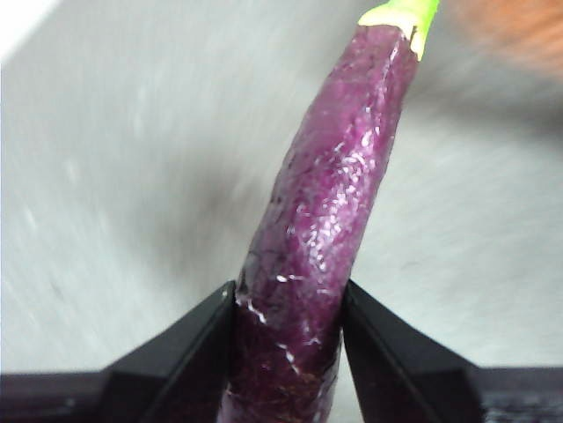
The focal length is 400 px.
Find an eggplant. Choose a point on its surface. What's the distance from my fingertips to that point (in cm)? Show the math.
Where the fingertips would meet: at (287, 292), depth ≈ 13.3 cm
Eggplant: at (294, 277), depth ≈ 10.4 cm
Forward = object depth − fingertip depth = 10.4 − 13.3 = -2.9 cm
Right of the fingertips ≈ 0.2 cm
Down from the fingertips ≈ -1.0 cm
Distance = √(forward² + right² + down²) = √((-2.9)² + 0.2² + (-1.0)²) = 3.1 cm
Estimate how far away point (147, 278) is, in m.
0.375
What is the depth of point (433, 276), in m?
0.325
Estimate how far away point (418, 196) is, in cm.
34.4
